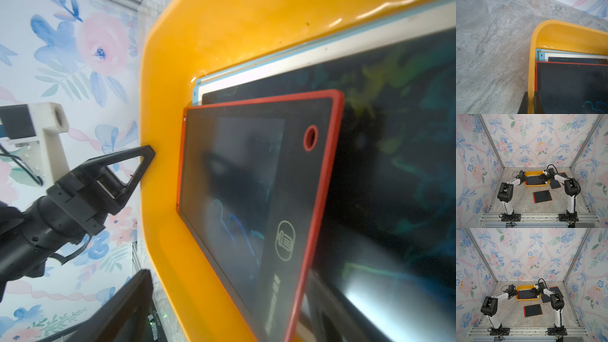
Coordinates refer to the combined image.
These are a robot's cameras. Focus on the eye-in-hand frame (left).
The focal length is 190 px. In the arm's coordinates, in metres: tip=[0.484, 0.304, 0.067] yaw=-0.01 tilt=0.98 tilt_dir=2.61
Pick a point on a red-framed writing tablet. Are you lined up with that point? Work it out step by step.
Red-framed writing tablet: at (253, 183)
Spot straight below the gripper: (279, 258)
Gap right in the picture ≈ -0.031 m
Gap up in the picture ≈ 0.040 m
Picture right, in the arm's axes = (cos(yaw), sin(yaw)) = (cos(-0.01), sin(-0.01)) = (1.000, -0.010)
Picture up, in the arm's axes = (-sin(yaw), cos(yaw)) = (0.010, 1.000)
Move = gap right × picture right + gap up × picture up = -0.031 × (1.000, -0.010) + 0.040 × (0.010, 1.000) = (-0.031, 0.040) m
Target = tip + move = (0.484, 0.304) + (-0.031, 0.040) = (0.453, 0.344) m
Length of the move = √((-0.031)² + 0.040²) = 0.051 m
Lined up (within 0.02 m)? 0.051 ≥ 0.02, so no
